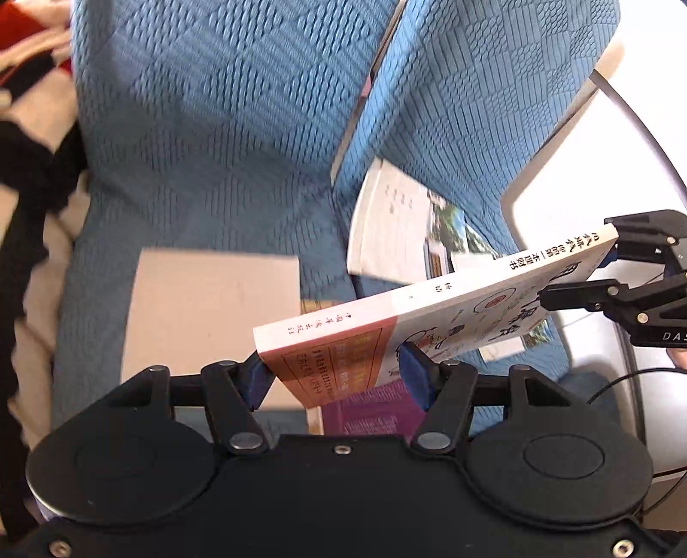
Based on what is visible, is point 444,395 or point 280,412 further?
point 280,412

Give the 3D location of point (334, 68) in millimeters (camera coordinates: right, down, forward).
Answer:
(-9, -237, 315)

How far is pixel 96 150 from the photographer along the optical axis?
295 mm

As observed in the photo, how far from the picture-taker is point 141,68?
24.5 cm

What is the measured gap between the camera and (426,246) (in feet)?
1.575

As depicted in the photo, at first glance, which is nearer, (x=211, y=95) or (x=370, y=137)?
(x=211, y=95)

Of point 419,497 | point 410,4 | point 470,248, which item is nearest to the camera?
point 419,497

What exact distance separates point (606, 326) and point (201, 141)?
780 millimetres

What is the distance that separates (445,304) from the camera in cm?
12.7

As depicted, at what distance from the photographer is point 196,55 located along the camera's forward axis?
0.258 m

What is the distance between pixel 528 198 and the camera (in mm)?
666

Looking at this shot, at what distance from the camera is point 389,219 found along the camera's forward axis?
459mm

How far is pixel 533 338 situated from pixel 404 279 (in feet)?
0.925

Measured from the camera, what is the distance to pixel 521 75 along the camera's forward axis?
0.314m

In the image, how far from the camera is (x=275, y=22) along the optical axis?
0.252 m

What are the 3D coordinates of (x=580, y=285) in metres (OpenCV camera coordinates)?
(0.158, 0.008, 0.170)

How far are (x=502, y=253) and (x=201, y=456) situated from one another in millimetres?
609

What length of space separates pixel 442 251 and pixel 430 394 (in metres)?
0.425

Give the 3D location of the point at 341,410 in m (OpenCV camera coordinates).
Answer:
(0.000, 0.151, 0.330)

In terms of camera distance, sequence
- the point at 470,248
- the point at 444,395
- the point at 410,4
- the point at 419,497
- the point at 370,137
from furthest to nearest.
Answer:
the point at 470,248
the point at 370,137
the point at 410,4
the point at 444,395
the point at 419,497

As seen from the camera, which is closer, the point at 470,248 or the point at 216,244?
the point at 216,244

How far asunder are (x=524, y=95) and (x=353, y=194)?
0.301 m

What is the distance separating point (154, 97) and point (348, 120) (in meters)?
0.246
